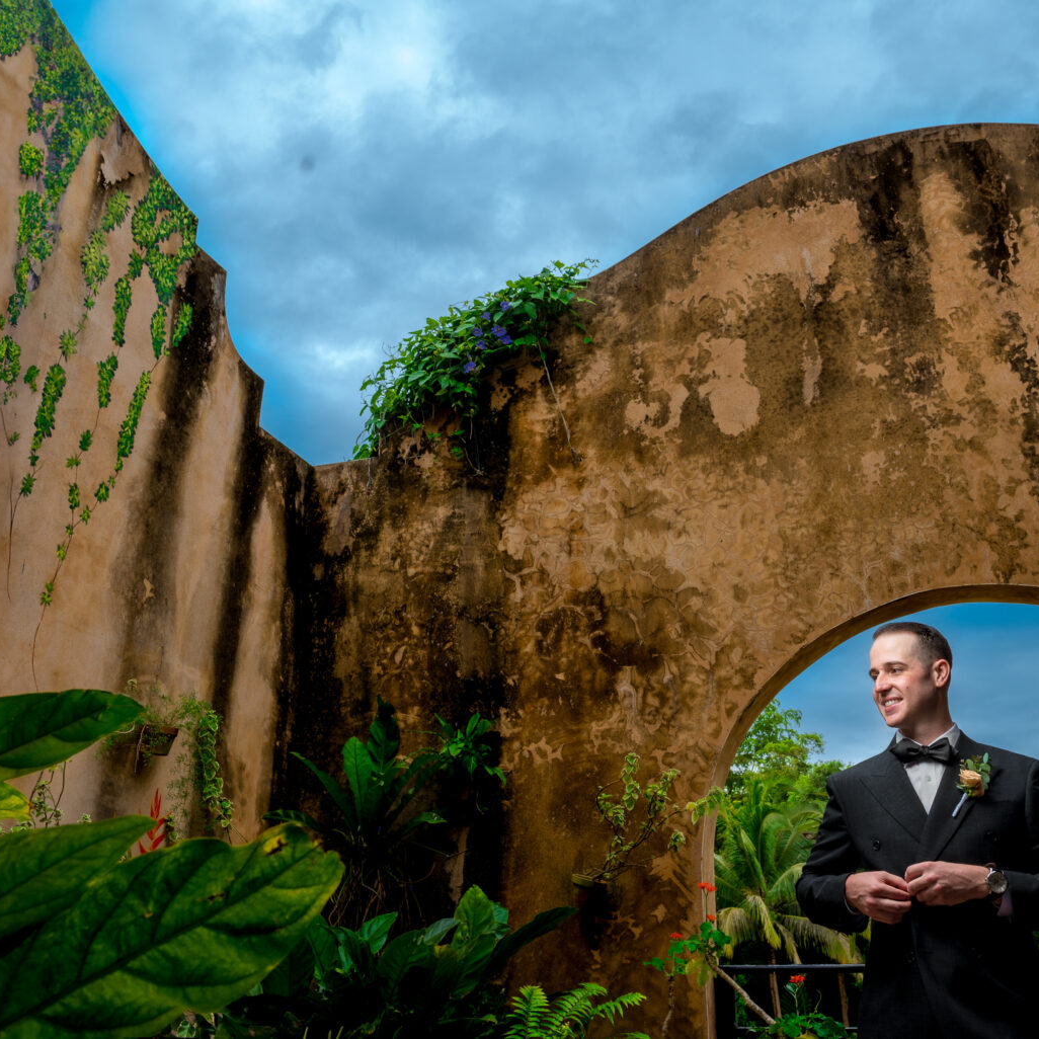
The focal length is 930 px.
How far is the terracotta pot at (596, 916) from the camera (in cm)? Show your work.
Edges: (583, 873), (598, 949)
Actual size ≈ 31.8 cm
Size in the image = √((598 − 583)² + (949 − 873)²) = 77 px
Depth = focal length × actual size / size in the image = 930 × 31.8 / 77 = 384.1 cm
